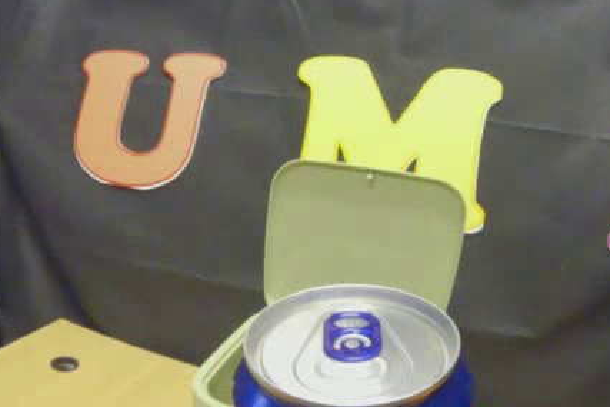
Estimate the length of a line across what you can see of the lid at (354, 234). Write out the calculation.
Real size: about 18.9 cm
Edges: (267, 230), (462, 240)
Apparent size = sqrt((462 - 267)^2 + (240 - 230)^2) = 195 px
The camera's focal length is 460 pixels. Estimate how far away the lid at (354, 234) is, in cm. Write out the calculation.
Distance from the camera = focal length * real size / apparent size = 460 * 18.9 / 195 = 44.6 cm
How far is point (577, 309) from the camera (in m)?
0.68
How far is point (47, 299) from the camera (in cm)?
84.8
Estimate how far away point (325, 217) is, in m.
0.43
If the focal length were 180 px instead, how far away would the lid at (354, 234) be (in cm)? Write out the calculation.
Distance from the camera = focal length * real size / apparent size = 180 * 18.9 / 195 = 17.4 cm
